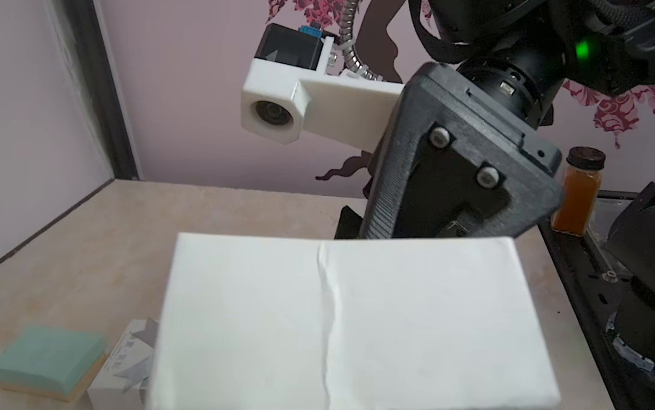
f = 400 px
<question>As seen in the photo, which lies farther from the camera: the lidless white box at column 339, row 337 or point column 578, row 298?</question>
<answer>point column 578, row 298</answer>
<question>Need to know the nearer one: point column 445, row 392 or point column 487, row 122.</question>
<answer>point column 445, row 392</answer>
<question>Point column 95, row 205 or point column 272, row 377: which one is farther away from the camera?</question>
<answer>point column 95, row 205</answer>
<question>What distance separates point column 341, row 306 from the camera?</question>
<answer>73 mm</answer>
<question>The lidless white box at column 339, row 337 to point column 272, row 377, how far?</question>
<answer>13 mm</answer>
<question>how far is it point column 578, row 298 to point column 445, row 392</question>
<answer>484 mm</answer>
